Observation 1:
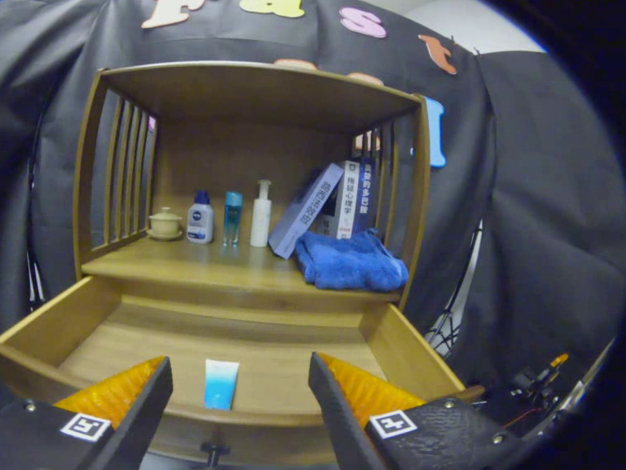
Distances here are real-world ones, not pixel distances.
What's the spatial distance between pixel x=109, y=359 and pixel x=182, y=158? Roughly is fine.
600 millimeters
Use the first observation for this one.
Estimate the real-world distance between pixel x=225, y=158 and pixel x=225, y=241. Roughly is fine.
259 millimeters
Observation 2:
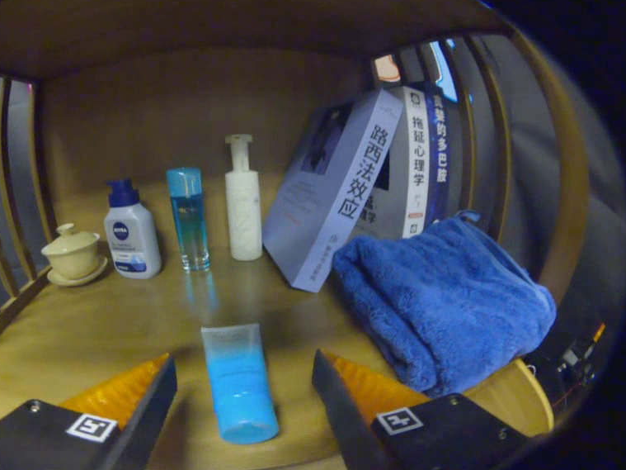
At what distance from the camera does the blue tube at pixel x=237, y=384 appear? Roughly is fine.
119 millimeters
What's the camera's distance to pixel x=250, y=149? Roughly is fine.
345 millimeters
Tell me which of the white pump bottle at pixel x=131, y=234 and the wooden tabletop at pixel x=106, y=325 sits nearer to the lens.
the wooden tabletop
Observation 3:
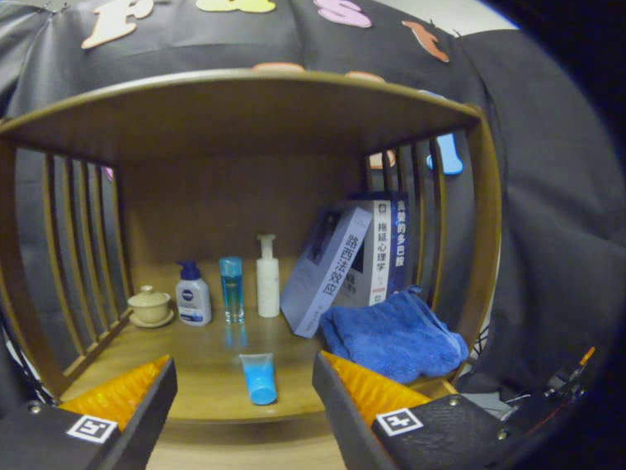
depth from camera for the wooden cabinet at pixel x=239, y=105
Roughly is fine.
270 millimeters
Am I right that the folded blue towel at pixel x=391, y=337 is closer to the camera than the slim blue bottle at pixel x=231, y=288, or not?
yes
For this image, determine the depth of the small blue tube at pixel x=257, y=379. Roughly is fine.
260 millimeters
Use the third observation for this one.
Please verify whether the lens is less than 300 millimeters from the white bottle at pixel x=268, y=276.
no
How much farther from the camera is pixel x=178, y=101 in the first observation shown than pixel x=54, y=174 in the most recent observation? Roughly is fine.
238 millimeters
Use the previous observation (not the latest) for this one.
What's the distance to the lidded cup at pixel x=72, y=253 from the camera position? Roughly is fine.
208 millimeters
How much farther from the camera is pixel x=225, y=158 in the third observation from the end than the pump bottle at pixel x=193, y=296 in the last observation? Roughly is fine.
264 millimeters
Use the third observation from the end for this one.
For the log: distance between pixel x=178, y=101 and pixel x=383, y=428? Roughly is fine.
646 millimeters
